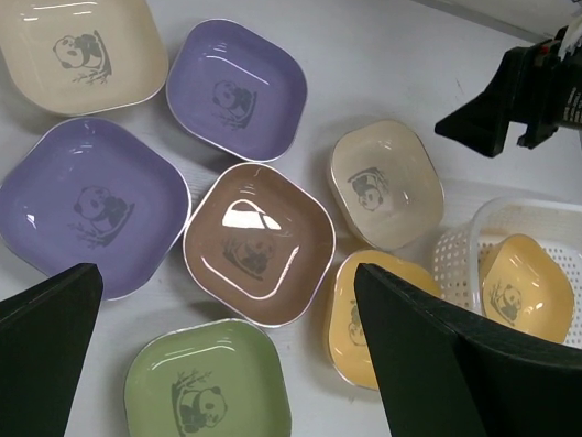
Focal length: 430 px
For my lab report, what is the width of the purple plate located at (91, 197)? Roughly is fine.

Somewhere near 14 cm.

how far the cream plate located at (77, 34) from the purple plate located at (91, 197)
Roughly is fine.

It comes to 17 cm.

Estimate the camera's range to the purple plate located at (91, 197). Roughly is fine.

That's 40 cm.

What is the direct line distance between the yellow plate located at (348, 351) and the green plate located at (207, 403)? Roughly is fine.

The distance is about 16 cm.

